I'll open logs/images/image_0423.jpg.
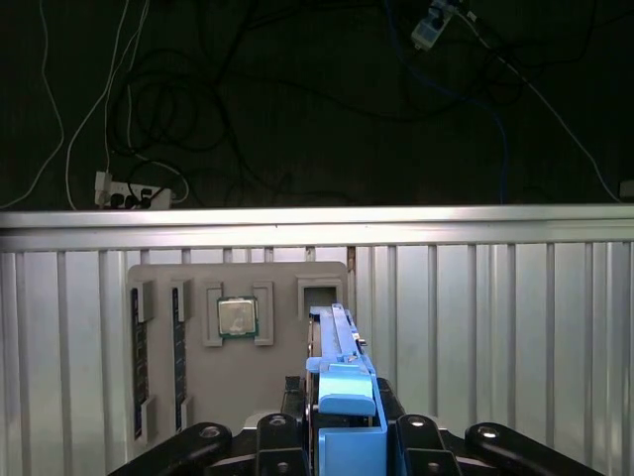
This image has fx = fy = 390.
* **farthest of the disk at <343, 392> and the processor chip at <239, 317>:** the processor chip
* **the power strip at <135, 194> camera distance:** 1198 millimeters
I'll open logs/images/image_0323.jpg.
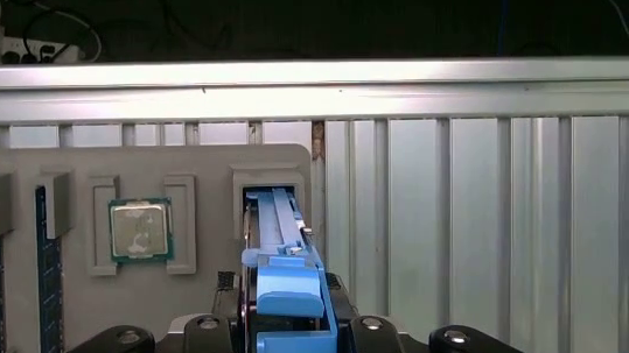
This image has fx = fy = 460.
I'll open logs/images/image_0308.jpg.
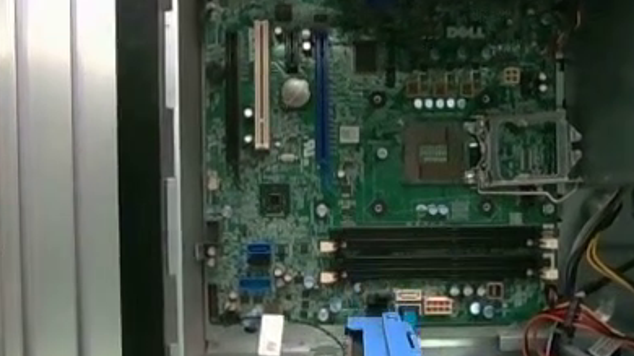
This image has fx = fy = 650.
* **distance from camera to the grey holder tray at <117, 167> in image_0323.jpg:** 282 millimeters
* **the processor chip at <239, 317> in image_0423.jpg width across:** 36 millimeters
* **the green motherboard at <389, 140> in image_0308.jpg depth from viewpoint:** 445 millimeters
